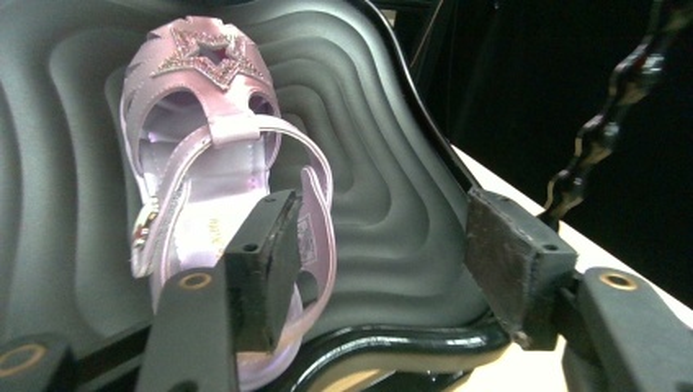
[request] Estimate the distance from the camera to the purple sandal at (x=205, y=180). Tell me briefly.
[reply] I'd estimate 160 mm.
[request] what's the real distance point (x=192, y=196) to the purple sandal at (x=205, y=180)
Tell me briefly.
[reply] My estimate is 9 mm.
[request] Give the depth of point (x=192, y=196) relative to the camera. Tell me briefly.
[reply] 157 mm from the camera.
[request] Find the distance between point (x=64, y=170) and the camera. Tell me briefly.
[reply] Around 163 mm.
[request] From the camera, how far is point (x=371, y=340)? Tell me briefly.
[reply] Its depth is about 162 mm.
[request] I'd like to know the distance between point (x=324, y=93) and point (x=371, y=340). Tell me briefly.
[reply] Straight line: 164 mm.
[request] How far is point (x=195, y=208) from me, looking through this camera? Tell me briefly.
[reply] 155 mm from the camera.
